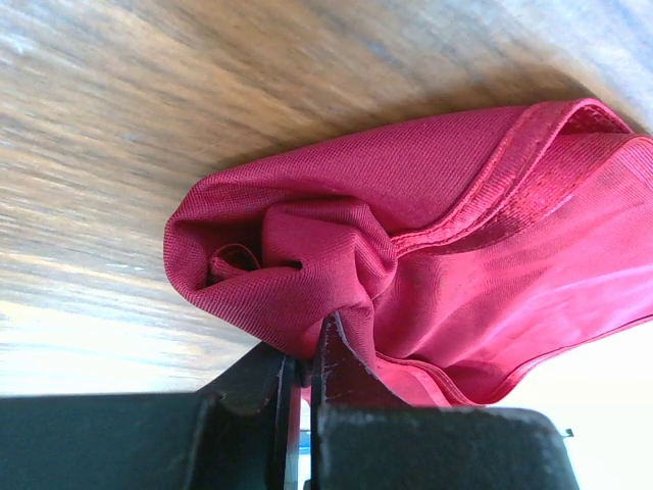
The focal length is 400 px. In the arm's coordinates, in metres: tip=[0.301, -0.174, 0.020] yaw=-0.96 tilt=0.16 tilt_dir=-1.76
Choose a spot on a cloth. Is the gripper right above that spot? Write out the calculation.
Cloth: at (476, 242)
Going straight down, the gripper lands at: (308, 291)
Gap right in the image ≈ 0.058 m
Gap up in the image ≈ 0.028 m
Image right, in the arm's axes = (cos(yaw), sin(yaw)) = (cos(-0.96), sin(-0.96)) = (0.574, -0.819)
Image up, in the arm's axes = (-sin(yaw), cos(yaw)) = (0.819, 0.574)
Move = gap right × image right + gap up × image up = 0.058 × (0.574, -0.819) + 0.028 × (0.819, 0.574) = (0.056, -0.031) m
Goal = tip + move = (0.301, -0.174) + (0.056, -0.031) = (0.357, -0.205) m
Distance to move = √(0.056² + (-0.031)²) = 0.064 m
Lined up (within 0.02 m)? 0.064 ≥ 0.02, so no
